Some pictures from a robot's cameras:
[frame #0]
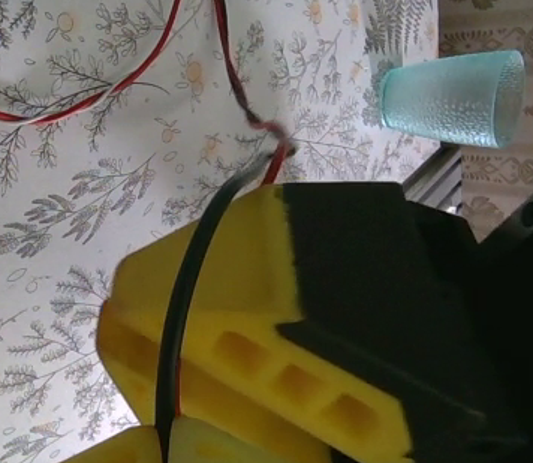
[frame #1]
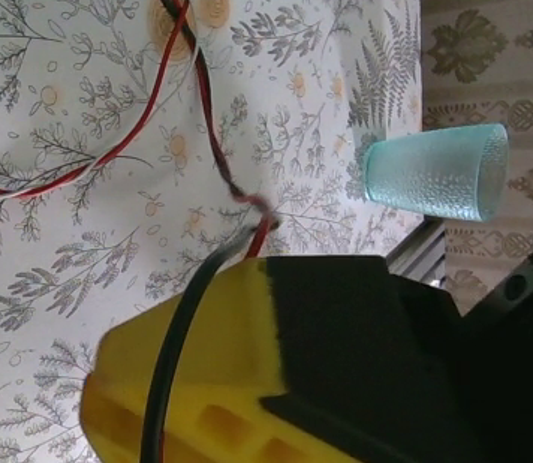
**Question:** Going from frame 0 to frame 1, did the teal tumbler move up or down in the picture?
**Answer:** down

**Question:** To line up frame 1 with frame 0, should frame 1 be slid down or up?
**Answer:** up

